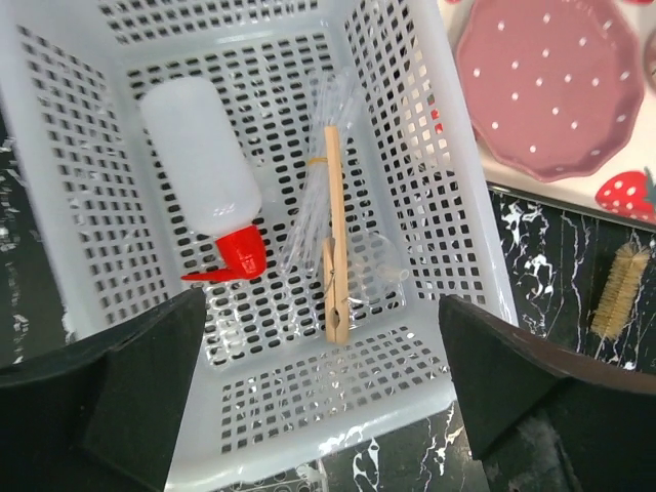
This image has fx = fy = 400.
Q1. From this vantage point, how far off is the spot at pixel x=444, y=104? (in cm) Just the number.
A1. 26.5

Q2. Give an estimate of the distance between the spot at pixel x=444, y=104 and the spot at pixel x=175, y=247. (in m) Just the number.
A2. 0.232

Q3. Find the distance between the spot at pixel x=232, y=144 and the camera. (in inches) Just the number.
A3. 11.5

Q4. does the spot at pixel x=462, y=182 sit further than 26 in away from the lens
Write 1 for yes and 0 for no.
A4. 0

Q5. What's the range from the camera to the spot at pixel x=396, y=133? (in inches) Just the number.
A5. 12.5

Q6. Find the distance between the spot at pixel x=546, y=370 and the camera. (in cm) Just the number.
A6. 7.9

